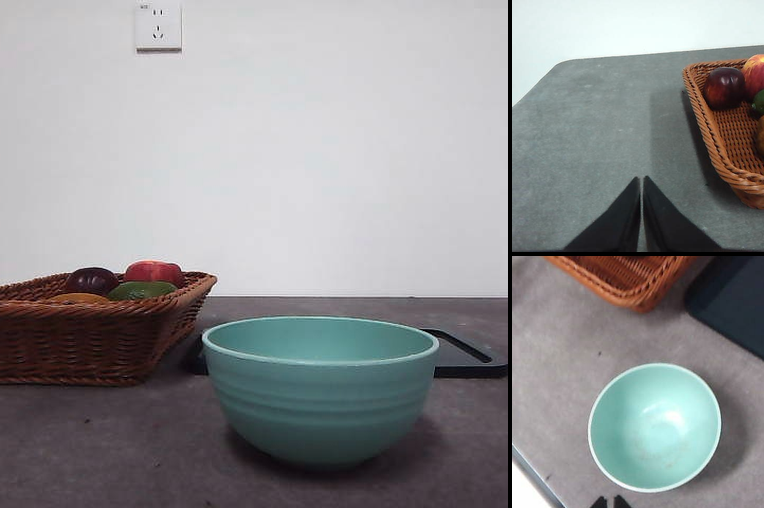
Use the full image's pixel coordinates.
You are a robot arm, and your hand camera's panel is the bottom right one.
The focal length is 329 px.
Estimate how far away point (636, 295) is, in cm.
33.3
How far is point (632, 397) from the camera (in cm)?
34.2
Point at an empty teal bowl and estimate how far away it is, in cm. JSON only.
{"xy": [654, 427], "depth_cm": 35.2}
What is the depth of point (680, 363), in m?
0.366
